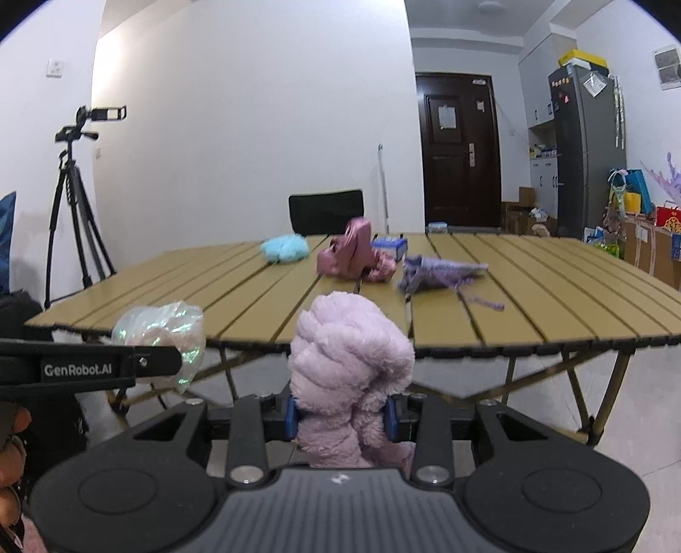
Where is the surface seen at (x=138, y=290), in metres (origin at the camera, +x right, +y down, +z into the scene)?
(-0.372, -0.031, 0.492)

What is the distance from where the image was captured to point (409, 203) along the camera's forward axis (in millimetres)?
1828

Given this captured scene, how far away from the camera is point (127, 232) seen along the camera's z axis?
2.23 meters

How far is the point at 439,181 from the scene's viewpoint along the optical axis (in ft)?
12.47

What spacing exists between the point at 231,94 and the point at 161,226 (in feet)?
3.77

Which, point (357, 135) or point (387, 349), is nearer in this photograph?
point (387, 349)

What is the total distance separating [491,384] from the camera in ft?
3.08

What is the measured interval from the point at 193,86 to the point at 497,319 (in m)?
2.48

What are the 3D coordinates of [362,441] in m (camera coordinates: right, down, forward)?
(0.008, 0.054, 0.120)

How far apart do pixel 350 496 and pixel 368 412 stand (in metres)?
0.07

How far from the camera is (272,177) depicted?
6.228 ft

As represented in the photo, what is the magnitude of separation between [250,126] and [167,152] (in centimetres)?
73.3

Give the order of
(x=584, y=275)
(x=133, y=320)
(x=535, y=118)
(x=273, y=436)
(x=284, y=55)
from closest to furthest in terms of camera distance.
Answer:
(x=273, y=436)
(x=133, y=320)
(x=584, y=275)
(x=284, y=55)
(x=535, y=118)

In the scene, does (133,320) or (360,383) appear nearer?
(360,383)

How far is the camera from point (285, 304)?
0.36 metres

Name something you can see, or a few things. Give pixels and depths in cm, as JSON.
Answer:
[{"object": "fuzzy purple plush", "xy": [349, 353], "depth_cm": 10.7}]

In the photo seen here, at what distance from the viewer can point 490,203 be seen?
12.354 feet

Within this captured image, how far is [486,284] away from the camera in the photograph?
37.0 centimetres
